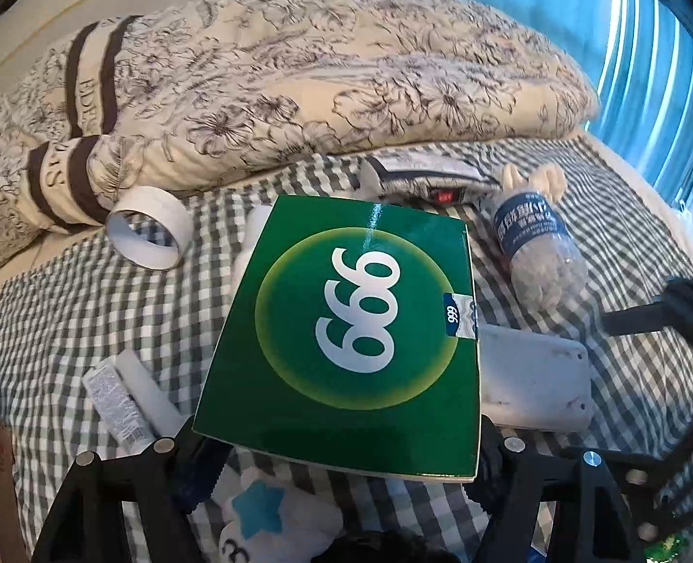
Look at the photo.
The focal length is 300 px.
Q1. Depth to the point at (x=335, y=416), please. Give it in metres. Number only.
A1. 0.067

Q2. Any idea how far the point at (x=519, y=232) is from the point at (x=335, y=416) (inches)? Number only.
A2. 7.5

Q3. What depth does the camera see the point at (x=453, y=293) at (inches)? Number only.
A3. 3.4

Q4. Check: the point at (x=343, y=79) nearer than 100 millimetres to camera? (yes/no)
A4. no

